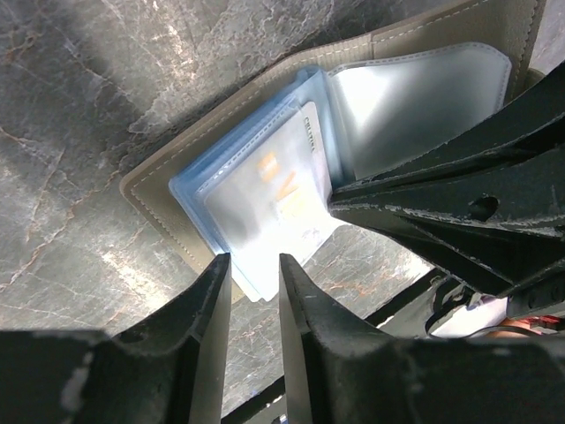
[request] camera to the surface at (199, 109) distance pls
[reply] 12.8 cm
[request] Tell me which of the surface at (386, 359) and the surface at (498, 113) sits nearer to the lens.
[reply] the surface at (386, 359)
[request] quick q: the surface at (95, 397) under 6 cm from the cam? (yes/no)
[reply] yes
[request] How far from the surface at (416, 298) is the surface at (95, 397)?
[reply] 35.9 cm
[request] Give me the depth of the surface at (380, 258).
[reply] 26.9 cm
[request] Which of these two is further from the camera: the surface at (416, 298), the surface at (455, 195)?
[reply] the surface at (416, 298)
